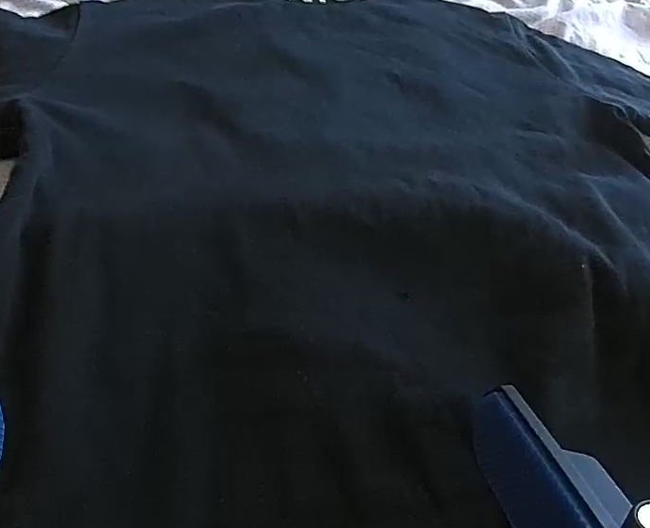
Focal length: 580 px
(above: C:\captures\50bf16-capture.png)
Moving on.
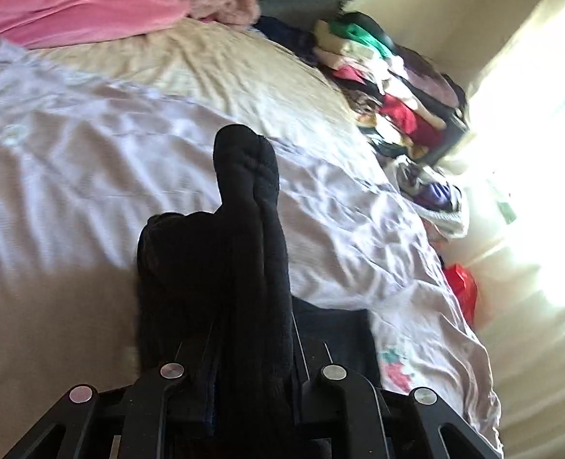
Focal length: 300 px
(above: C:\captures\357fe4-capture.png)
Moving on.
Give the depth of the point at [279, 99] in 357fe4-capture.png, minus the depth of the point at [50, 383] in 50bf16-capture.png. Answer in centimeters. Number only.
59.6
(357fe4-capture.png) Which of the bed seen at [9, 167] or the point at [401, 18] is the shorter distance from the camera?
bed seen at [9, 167]
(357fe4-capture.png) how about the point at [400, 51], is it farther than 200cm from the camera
no
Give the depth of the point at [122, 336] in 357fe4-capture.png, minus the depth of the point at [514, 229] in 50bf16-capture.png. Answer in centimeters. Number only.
-6.8
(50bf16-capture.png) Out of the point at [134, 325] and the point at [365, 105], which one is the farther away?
point at [365, 105]
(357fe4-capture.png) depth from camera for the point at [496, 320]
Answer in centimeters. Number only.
126.8
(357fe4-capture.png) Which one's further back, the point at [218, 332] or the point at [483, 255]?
point at [483, 255]
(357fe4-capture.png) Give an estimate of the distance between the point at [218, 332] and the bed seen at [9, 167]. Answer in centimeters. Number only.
29.3
